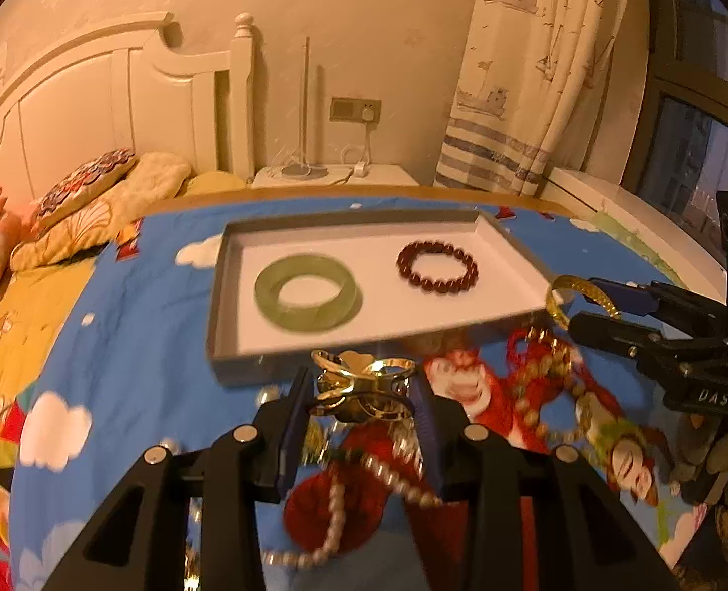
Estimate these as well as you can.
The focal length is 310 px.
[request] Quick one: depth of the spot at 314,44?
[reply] 30 in from the camera.
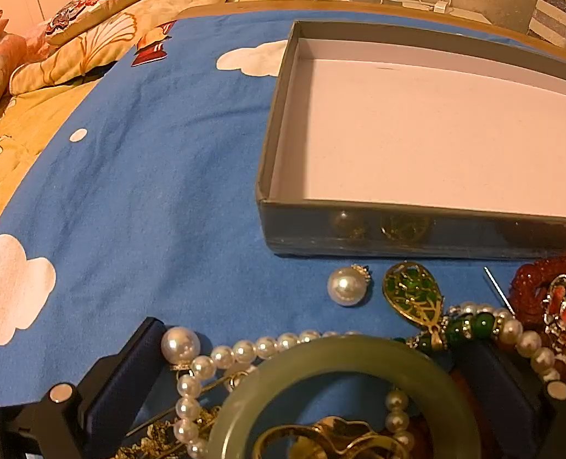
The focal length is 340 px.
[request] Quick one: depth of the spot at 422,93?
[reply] 8 in from the camera.
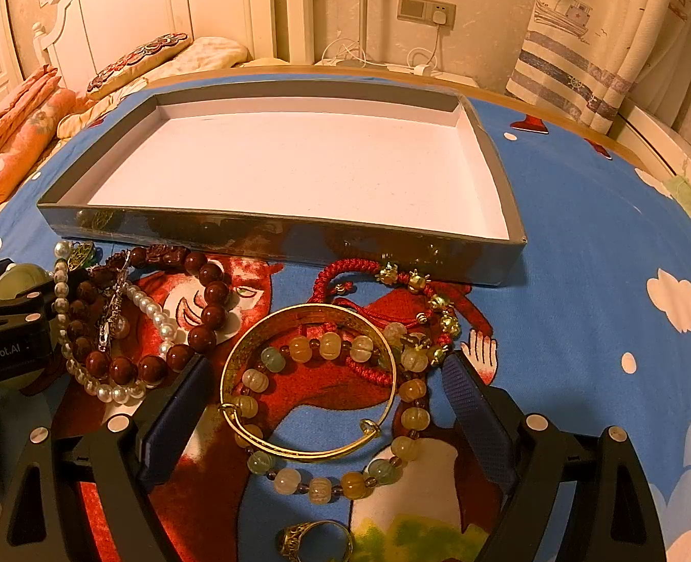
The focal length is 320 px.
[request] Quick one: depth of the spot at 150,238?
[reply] 6 in from the camera.
